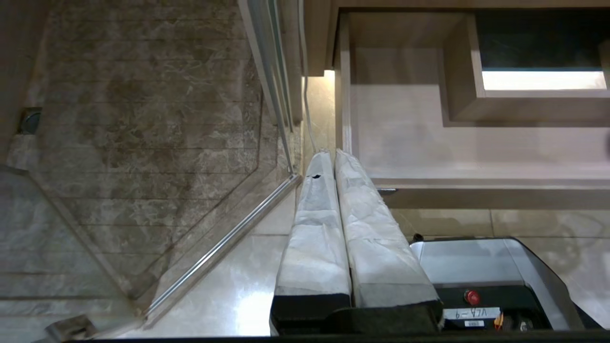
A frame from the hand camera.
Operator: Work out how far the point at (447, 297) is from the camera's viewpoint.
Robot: 61.6 centimetres
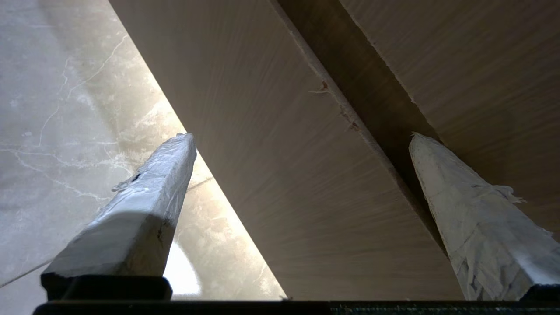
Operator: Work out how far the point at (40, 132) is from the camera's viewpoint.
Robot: 48.5 centimetres
